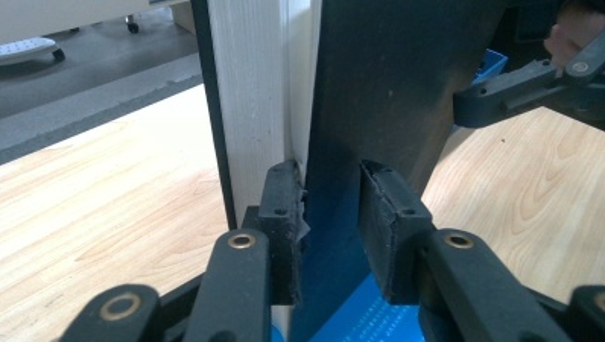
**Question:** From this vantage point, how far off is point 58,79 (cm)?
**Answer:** 151.4

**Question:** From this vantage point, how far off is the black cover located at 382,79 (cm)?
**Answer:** 11.1

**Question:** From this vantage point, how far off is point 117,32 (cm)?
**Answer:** 188.2

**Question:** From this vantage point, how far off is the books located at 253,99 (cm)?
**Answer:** 10.9

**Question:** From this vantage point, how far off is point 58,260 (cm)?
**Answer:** 30.2

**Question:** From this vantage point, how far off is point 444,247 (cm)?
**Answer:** 6.7

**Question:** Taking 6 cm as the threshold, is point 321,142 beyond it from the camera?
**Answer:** Yes

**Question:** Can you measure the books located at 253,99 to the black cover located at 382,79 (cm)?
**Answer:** 4.4

